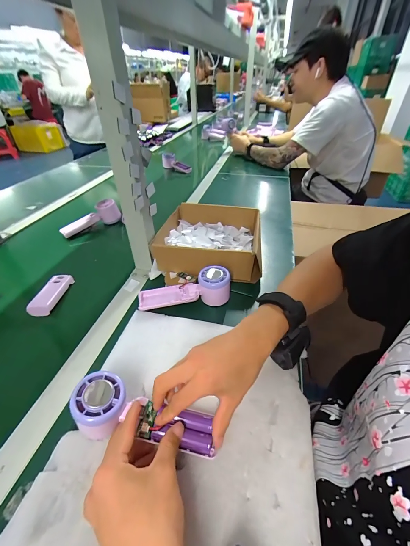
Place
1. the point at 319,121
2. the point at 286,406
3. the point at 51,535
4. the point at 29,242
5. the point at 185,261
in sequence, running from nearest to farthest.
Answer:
the point at 51,535, the point at 286,406, the point at 185,261, the point at 29,242, the point at 319,121

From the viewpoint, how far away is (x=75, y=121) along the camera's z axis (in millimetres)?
1516

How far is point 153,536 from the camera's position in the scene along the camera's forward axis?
0.176m

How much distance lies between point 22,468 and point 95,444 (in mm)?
81

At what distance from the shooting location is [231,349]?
0.908ft

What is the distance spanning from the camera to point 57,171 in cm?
127.7

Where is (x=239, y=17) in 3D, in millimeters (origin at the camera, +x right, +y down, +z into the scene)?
(181, -1324, 1293)

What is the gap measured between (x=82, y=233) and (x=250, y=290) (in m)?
0.501

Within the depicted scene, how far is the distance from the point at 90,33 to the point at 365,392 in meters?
0.526

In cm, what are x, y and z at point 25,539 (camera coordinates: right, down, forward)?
(-16.3, 24.3, 22.7)

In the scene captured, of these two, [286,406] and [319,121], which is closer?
[286,406]

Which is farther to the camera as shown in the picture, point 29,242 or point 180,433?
point 29,242

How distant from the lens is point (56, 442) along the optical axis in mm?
292

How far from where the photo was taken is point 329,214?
2.910 feet

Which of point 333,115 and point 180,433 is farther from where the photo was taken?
point 333,115

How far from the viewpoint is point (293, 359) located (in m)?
0.335

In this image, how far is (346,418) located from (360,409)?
0.048 meters

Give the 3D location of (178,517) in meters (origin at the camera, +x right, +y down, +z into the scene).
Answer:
(-0.020, 0.187, 0.190)

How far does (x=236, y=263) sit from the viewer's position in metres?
0.484

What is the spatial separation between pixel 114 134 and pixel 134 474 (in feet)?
1.373

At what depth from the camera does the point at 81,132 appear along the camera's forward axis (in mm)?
1563

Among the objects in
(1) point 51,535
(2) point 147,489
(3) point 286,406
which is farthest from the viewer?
(3) point 286,406

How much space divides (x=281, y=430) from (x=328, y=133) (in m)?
1.141
